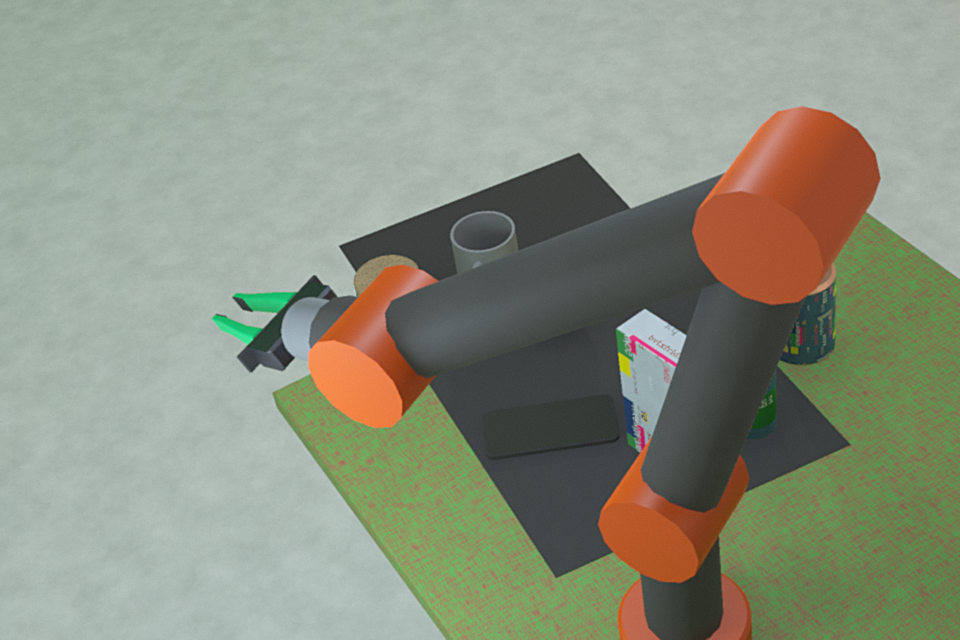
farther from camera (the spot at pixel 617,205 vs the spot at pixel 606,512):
spot at pixel 617,205
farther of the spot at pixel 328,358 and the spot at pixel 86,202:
spot at pixel 86,202
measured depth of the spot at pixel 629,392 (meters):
1.64
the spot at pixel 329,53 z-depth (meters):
3.79
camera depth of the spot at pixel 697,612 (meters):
1.44
